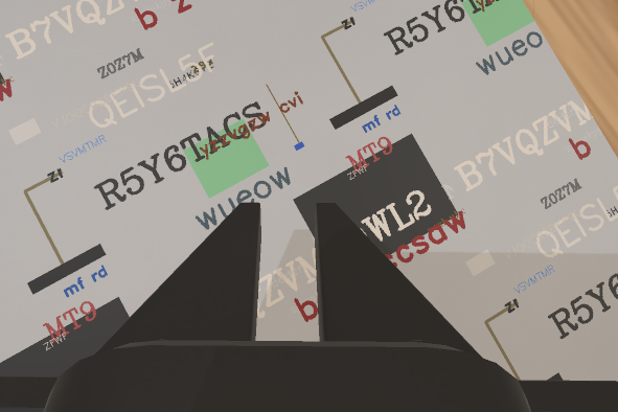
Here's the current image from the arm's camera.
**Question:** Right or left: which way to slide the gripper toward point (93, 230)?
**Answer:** Left

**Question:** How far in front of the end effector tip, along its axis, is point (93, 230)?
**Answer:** 2.3 centimetres

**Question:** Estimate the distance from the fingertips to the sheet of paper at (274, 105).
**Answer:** 5.1 centimetres

